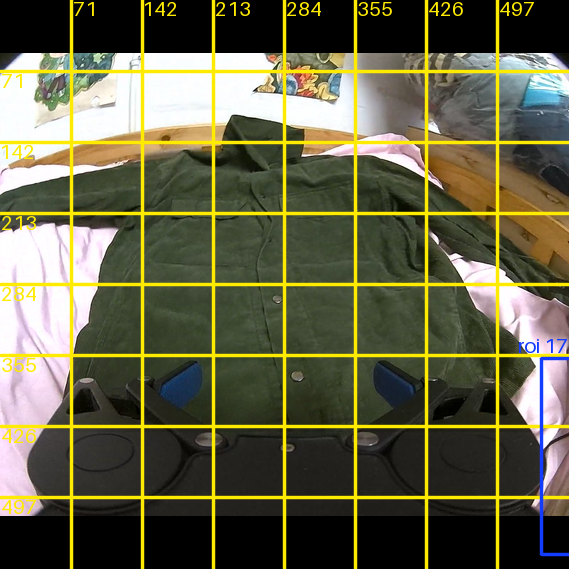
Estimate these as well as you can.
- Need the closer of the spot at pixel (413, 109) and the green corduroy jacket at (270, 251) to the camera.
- the green corduroy jacket at (270, 251)
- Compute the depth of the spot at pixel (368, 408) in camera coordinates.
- 0.222 metres
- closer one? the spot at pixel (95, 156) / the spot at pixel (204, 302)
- the spot at pixel (204, 302)
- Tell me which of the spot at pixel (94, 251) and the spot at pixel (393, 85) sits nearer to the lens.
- the spot at pixel (94, 251)
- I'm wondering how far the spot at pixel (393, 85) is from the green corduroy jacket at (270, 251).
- 0.699 metres
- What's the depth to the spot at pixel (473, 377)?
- 0.251 metres
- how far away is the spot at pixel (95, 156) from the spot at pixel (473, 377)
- 0.816 metres
